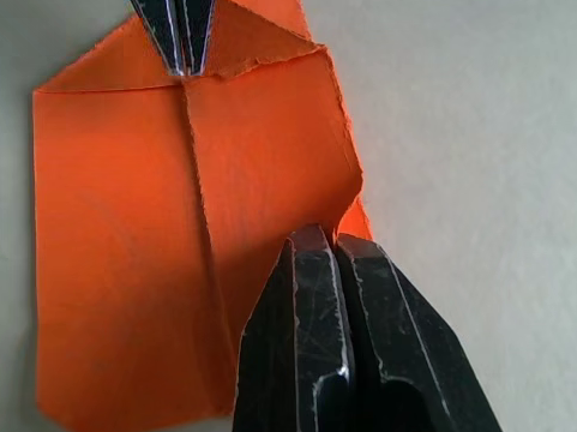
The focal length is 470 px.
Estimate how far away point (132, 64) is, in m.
0.120
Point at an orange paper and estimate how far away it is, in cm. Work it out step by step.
Pixel: (174, 184)
Opposite edges: (36, 206), (350, 138)
Apparent size = sqrt((350 - 36)**2 + (206 - 138)**2) = 321 px
Actual size ~ 7.5 cm
Distance = focal length * actual size / apparent size = 470 * 7.5 / 321 = 11.0 cm
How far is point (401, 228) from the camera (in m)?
0.113
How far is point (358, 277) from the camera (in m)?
0.074
